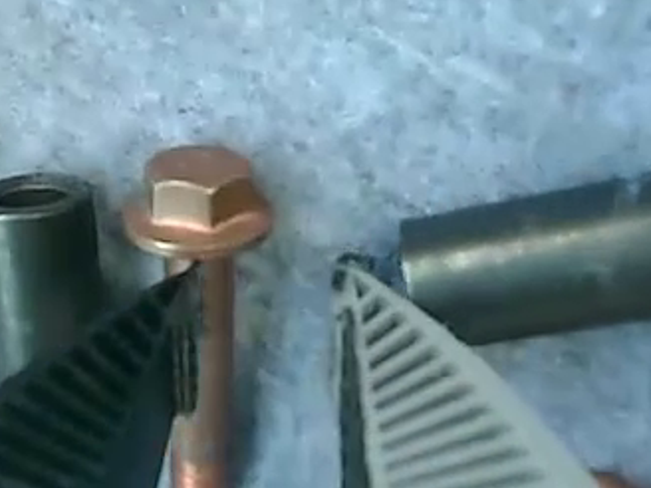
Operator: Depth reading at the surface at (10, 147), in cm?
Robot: 13.2 centimeters
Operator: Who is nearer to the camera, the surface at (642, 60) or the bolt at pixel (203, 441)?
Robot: The surface at (642, 60)
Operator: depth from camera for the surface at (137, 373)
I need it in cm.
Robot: 10.8 centimeters
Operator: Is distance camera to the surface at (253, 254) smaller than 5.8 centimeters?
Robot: No
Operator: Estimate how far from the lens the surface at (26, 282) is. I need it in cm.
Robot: 12.4 centimeters
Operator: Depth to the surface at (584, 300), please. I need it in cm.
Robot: 11.4 centimeters
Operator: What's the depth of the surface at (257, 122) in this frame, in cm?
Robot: 12.5 centimeters
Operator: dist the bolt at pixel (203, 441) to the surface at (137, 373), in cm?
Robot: 3.4 centimeters
